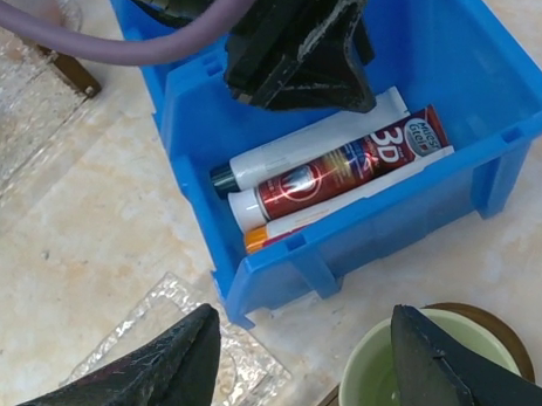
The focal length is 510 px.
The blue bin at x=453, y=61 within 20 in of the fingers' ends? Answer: Yep.
